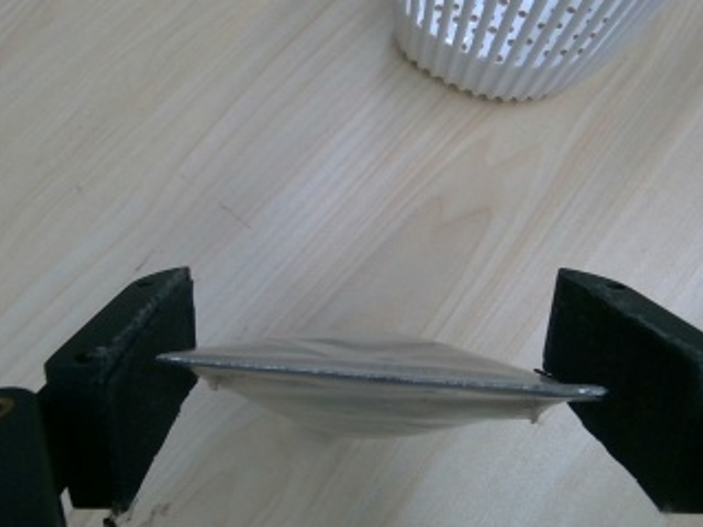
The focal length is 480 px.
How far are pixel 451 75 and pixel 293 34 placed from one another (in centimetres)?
8.8

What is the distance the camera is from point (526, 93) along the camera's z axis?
9.04 inches

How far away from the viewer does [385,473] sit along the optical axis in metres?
0.196

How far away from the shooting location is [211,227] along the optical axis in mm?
222

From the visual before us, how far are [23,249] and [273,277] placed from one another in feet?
0.399

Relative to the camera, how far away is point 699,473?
0.230ft

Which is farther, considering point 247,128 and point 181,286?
point 247,128

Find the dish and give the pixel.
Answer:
(381, 380)

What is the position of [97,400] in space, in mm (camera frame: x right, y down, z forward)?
(-35, 19, 64)

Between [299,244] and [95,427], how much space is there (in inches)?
6.28

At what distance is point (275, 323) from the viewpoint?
21.1 cm

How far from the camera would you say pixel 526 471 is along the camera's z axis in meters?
0.197

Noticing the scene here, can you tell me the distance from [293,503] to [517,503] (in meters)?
0.090

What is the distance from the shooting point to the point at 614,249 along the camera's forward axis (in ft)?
0.729

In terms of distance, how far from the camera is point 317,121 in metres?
0.238

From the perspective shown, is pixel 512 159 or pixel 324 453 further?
pixel 512 159

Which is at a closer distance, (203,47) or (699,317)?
(699,317)

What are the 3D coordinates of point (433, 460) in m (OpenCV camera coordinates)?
(0.034, 0.081, 0.198)
